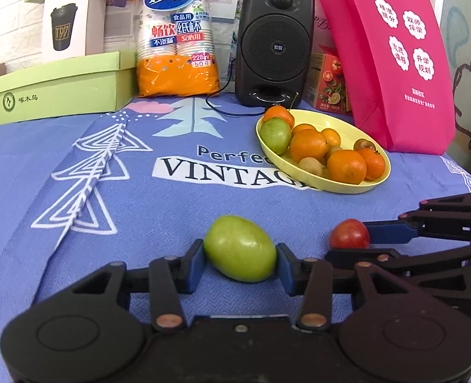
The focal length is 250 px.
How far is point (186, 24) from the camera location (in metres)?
0.35

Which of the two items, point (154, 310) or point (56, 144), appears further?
point (56, 144)

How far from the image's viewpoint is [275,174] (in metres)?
0.25

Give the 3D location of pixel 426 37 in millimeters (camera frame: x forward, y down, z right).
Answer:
(342, -343, 425)

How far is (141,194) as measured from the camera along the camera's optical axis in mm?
200

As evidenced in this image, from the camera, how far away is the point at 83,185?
0.19m

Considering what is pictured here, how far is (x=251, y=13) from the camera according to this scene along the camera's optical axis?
1.055 feet

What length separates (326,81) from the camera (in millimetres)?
409

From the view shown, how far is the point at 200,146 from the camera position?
274 mm

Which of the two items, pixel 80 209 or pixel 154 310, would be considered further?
pixel 80 209

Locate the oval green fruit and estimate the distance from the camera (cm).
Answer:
[240,247], 13.4 cm

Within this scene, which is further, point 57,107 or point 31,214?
point 57,107

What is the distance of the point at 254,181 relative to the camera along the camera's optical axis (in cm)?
24.0

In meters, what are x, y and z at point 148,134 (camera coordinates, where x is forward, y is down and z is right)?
(0.296, -0.072, -0.110)

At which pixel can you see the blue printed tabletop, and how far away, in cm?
[48,168], 20.5 cm

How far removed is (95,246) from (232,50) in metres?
0.46

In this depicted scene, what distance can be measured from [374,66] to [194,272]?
1.249 ft

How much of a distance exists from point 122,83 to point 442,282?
0.43 m

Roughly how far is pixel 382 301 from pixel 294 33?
1.344 ft
